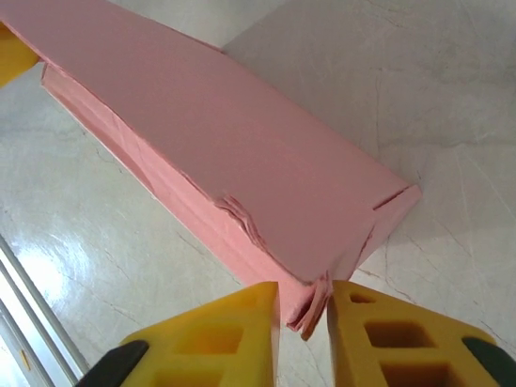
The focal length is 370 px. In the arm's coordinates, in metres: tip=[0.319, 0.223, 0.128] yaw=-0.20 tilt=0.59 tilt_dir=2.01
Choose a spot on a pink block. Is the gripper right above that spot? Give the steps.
Pink block: pixel (291, 206)
Where the gripper would land: (381, 226)
Offset right in the picture: about -0.003 m
Offset up in the picture: about 0.024 m
Picture right, in the arm's axes = (cos(yaw), sin(yaw)) = (cos(-0.20), sin(-0.20)) = (0.980, -0.199)
Picture up, in the arm's axes = (-sin(yaw), cos(yaw)) = (0.199, 0.980)
Move = offset right * picture right + offset up * picture up = -0.003 * (0.980, -0.199) + 0.024 * (0.199, 0.980) = (0.002, 0.024) m
Target = tip + move = (0.319, 0.223) + (0.002, 0.024) = (0.321, 0.247) m
Distance to move = sqrt(0.002^2 + 0.024^2) = 0.024 m
Lined up (within 0.02 m)? 0.024 >= 0.02, so no
